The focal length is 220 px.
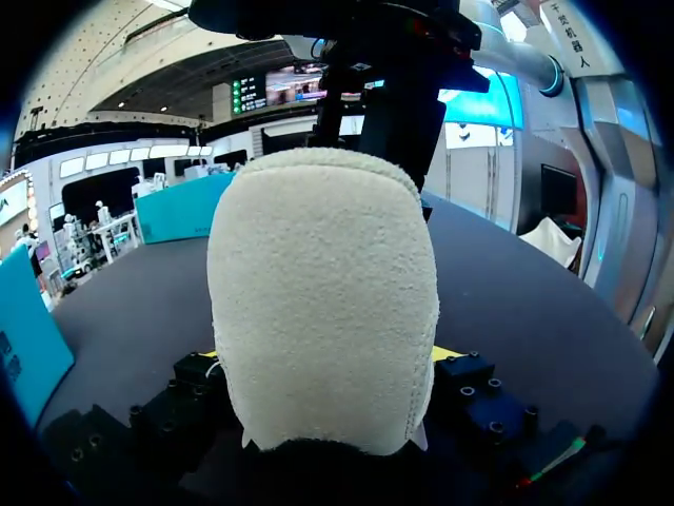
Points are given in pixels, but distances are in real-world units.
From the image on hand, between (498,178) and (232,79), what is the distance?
6.883 meters

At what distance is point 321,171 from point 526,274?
1.012 feet

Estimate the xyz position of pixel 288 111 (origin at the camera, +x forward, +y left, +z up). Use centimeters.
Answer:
(528.5, 134.5, 421.2)

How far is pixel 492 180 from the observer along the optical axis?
2848 millimetres

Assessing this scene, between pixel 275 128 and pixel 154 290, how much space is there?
6753 millimetres

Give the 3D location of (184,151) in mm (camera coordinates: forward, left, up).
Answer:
(5078, 4575, 3261)

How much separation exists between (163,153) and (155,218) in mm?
6559

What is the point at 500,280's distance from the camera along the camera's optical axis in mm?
210

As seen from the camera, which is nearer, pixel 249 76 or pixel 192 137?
pixel 249 76

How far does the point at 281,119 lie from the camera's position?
213.57 inches

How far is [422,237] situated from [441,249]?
0.298m

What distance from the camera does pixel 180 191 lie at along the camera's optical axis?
0.415m

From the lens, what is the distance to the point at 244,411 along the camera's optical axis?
0.142 feet

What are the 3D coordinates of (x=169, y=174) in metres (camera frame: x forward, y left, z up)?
(4.729, 4.737, 2.394)

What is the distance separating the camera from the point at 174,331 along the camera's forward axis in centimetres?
16.6

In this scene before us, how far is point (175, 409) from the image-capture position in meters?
0.041

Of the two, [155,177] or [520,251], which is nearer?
[520,251]

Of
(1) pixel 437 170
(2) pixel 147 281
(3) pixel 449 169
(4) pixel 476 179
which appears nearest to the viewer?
(2) pixel 147 281

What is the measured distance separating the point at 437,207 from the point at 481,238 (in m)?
0.269

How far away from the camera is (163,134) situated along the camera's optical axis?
14.116 feet

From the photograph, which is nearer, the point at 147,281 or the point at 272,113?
the point at 147,281

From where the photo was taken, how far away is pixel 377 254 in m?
0.041

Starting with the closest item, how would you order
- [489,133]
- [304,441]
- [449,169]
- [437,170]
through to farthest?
[304,441]
[489,133]
[449,169]
[437,170]
